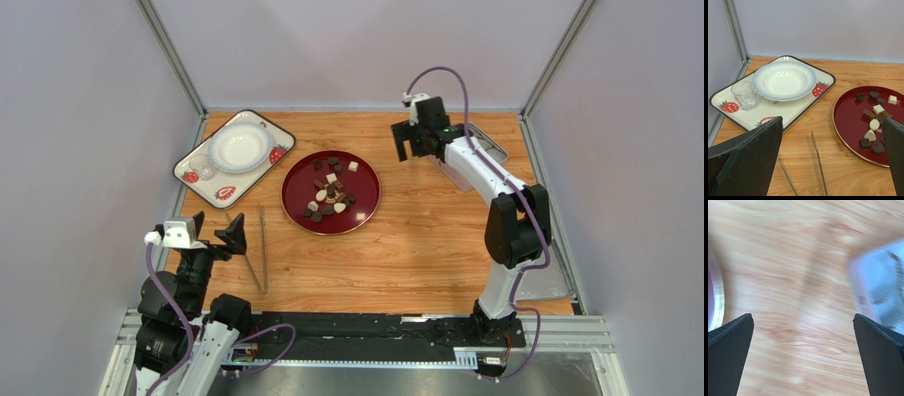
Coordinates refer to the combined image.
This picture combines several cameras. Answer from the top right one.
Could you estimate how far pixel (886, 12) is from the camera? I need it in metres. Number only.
0.637
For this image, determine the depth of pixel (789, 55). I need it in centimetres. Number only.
75.8
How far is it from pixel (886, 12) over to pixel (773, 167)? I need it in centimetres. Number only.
71.4
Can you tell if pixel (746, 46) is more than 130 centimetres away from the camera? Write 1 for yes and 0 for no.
0
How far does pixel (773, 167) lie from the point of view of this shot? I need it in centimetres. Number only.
13.2
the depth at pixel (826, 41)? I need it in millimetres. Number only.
739
